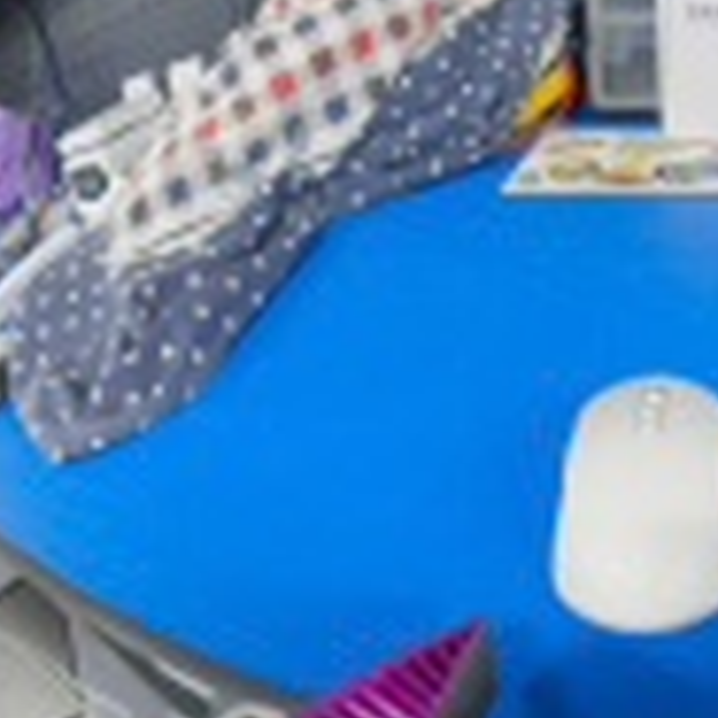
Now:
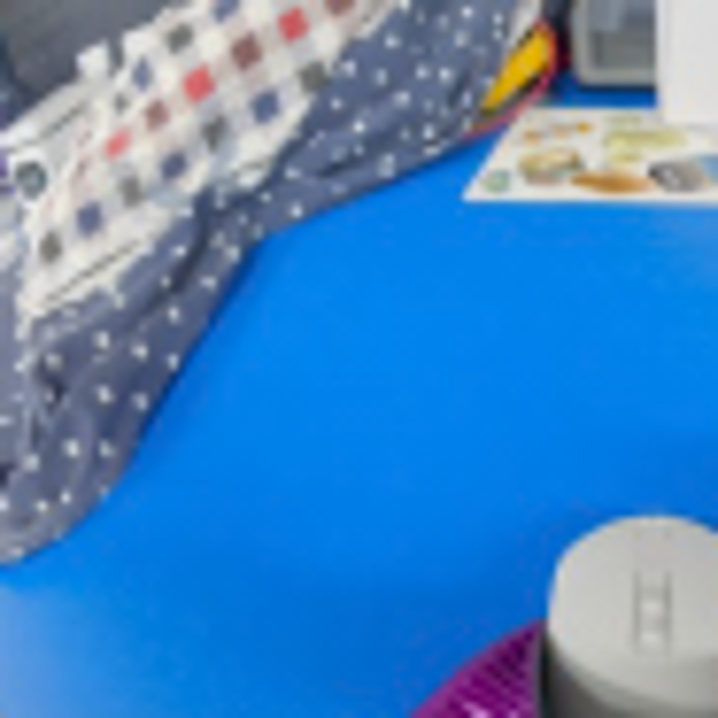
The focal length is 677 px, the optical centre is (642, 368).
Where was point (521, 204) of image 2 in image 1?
[548, 196]
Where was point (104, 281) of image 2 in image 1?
[188, 242]
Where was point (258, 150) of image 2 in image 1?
[329, 145]
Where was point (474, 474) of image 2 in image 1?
[520, 361]
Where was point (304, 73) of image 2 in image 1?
[370, 84]
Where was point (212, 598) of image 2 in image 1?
[294, 454]
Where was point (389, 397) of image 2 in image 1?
[448, 317]
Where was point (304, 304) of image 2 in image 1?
[371, 263]
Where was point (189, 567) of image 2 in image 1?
[273, 436]
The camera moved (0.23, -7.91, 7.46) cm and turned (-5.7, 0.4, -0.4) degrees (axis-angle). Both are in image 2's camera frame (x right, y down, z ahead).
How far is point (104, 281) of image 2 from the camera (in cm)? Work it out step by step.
In image 1: (188, 242)
Lens distortion: too large to triangulate
Depth by eye: about 31.2 cm
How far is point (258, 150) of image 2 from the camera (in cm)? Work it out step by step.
In image 1: (329, 145)
Lens distortion: too large to triangulate
Depth by eye: about 36.4 cm
